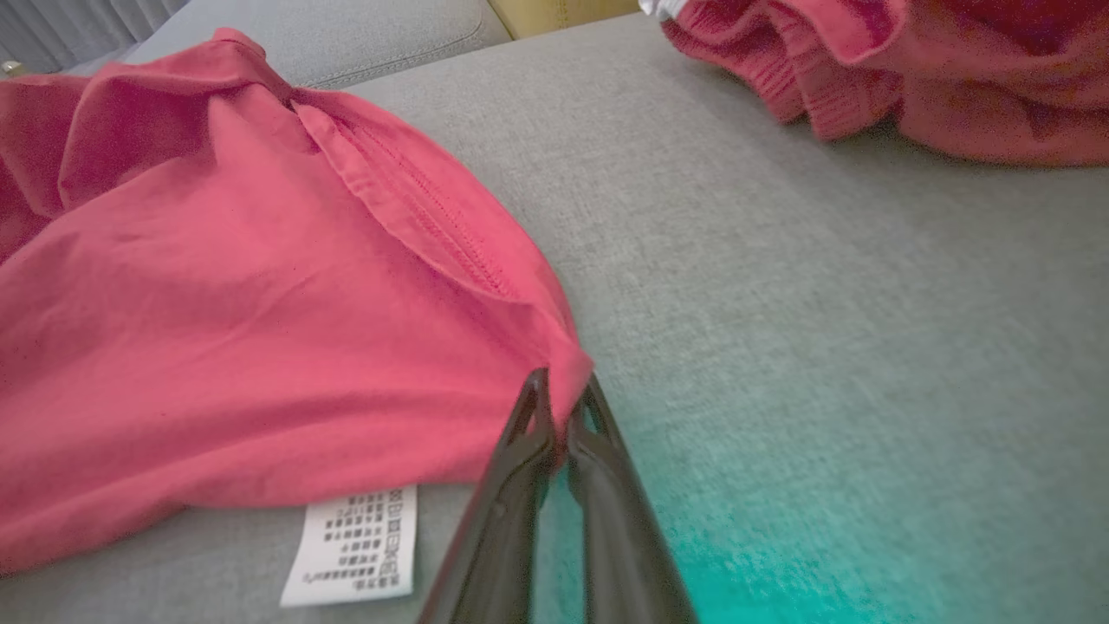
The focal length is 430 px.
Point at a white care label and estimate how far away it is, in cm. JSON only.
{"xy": [354, 546], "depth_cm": 8.9}
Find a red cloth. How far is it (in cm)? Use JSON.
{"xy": [259, 321], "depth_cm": 12.2}
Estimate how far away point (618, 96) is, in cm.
18.7
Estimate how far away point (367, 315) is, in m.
0.12
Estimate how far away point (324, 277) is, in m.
0.12
